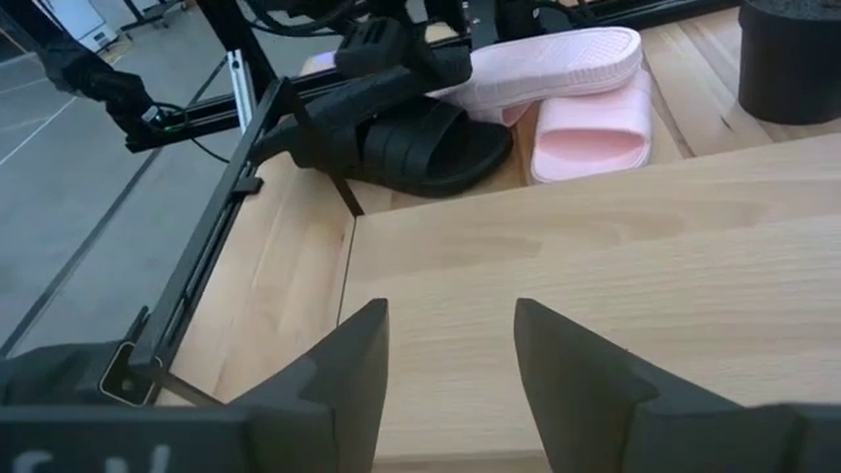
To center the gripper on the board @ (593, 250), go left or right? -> For the board @ (593, 250), it's right.
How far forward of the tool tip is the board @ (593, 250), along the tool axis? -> 16.9 cm ahead.
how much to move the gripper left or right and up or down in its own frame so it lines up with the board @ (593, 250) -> Move 10.6 cm to the right and 5.0 cm down.
